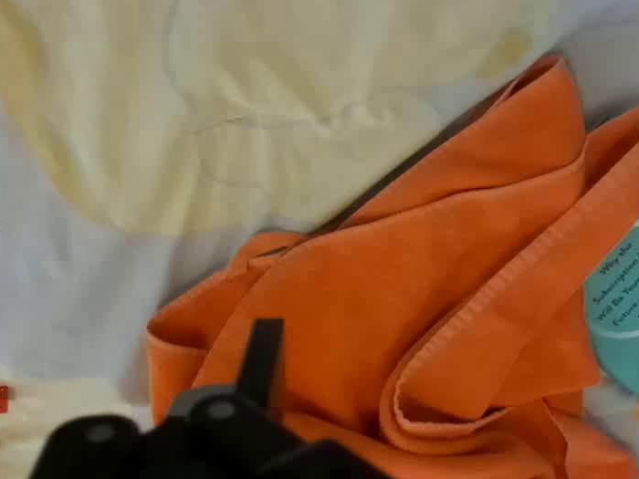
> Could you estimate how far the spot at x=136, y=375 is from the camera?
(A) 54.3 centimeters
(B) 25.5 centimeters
(A)
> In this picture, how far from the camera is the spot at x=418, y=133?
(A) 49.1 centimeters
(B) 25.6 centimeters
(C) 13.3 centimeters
(A)
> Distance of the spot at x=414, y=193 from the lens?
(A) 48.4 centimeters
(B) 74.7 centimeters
(A)
